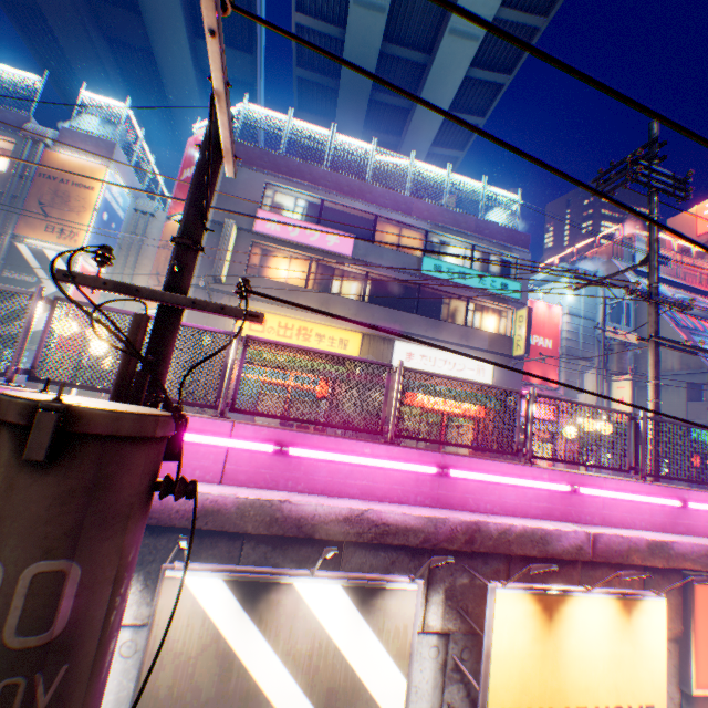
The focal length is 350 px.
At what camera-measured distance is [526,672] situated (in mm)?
4105

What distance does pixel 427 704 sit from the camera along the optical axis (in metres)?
4.43

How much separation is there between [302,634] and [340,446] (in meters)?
2.08

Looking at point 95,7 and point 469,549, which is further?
point 95,7

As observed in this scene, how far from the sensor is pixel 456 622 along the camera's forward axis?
4621 millimetres

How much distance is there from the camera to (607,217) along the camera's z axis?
6988cm

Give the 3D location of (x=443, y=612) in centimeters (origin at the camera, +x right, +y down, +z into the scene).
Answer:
(116, 335, 460)

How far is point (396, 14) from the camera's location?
20.7 m

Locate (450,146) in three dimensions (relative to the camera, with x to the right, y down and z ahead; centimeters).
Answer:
(811, -1738, 2966)

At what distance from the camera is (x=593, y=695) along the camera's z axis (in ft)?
14.0

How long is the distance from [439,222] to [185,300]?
17664 mm

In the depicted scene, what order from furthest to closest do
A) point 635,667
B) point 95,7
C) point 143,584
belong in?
point 95,7 > point 635,667 > point 143,584

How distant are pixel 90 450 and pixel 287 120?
19.4 metres

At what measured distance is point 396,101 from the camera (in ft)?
84.4

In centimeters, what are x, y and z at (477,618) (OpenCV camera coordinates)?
(164, 352, 470)

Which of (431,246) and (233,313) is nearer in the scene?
(233,313)

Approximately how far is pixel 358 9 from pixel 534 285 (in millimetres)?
19743

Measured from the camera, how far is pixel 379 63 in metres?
23.6

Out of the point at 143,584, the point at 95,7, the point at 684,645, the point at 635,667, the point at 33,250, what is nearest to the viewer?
the point at 143,584

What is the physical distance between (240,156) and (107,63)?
21.6m

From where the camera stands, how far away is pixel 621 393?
68.1 feet

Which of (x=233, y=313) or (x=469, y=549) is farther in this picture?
(x=469, y=549)

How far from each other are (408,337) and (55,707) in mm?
3146
